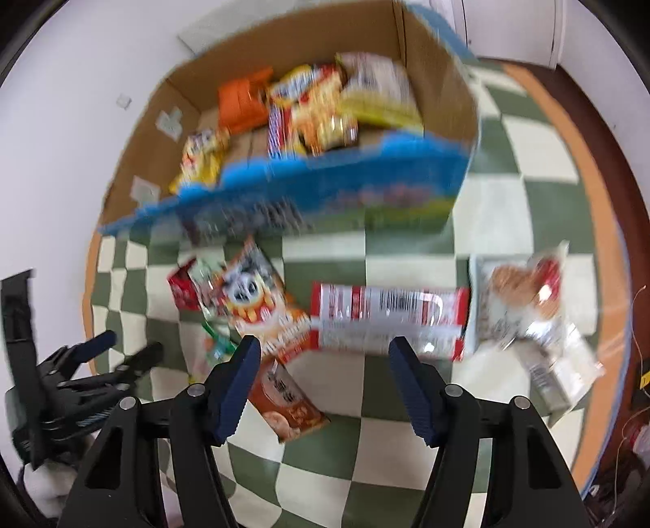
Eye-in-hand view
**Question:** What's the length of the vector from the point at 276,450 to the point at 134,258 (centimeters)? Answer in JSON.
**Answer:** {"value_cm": 34.4}

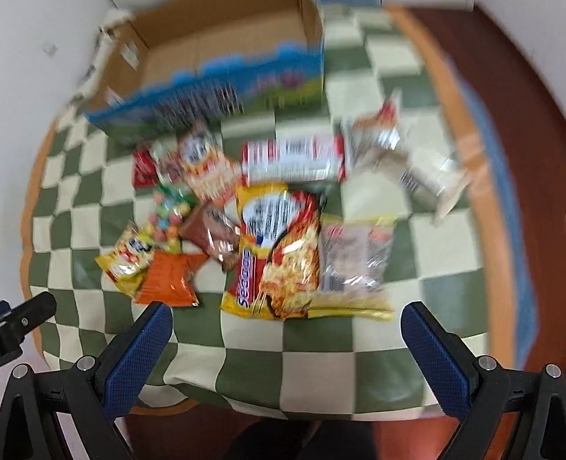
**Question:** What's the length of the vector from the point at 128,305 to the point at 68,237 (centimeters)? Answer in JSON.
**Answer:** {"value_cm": 19.8}

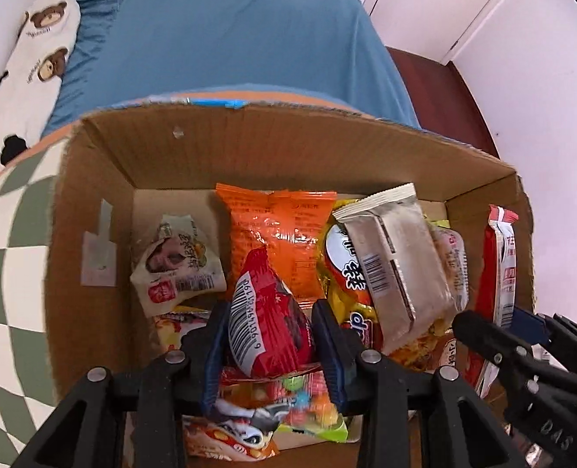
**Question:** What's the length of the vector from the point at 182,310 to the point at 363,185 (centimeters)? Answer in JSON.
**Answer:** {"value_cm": 16.3}

